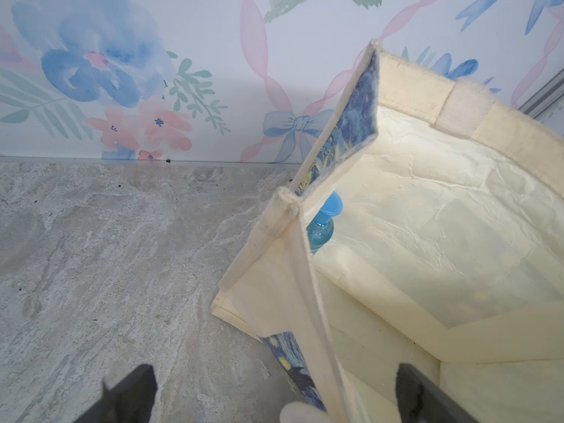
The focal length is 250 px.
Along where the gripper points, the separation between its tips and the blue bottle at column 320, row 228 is 183 millimetres.
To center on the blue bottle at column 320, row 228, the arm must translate right.
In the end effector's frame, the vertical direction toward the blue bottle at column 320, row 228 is down.
